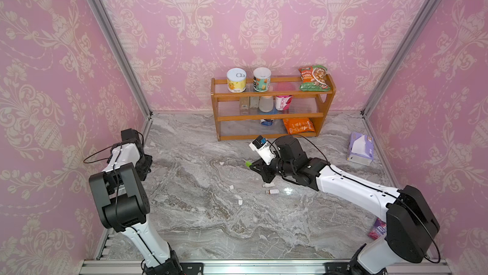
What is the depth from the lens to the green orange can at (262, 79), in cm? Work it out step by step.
Edge pixels: (262, 66), (262, 92)
Real size ≈ 9.6 cm
Size in pixels = 92 − 66 = 26 px
Focal length ≈ 230 px
Distance = focal length × real size ÷ size in pixels = 230 × 9.6 ÷ 26 = 84.9 cm
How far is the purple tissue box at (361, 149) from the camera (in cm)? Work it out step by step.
Edge pixels: (359, 164), (363, 134)
Real size ≈ 13.6 cm
Size in pixels = √((363 − 359)² + (164 − 134)²) = 30 px
Distance = focal length × real size ÷ size in pixels = 230 × 13.6 ÷ 30 = 104.3 cm
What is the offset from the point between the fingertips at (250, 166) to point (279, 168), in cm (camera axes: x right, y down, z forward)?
8.6, -1.0, -11.7
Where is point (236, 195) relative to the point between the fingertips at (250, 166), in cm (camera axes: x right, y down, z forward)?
-5.6, 13.4, 10.9
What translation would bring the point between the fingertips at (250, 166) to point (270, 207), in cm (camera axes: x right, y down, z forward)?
8.1, 17.2, 7.7
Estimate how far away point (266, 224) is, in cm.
86.3
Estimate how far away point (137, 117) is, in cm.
117.4
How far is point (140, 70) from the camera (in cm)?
106.4
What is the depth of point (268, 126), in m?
1.158
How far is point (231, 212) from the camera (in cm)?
89.2
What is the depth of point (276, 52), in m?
0.988
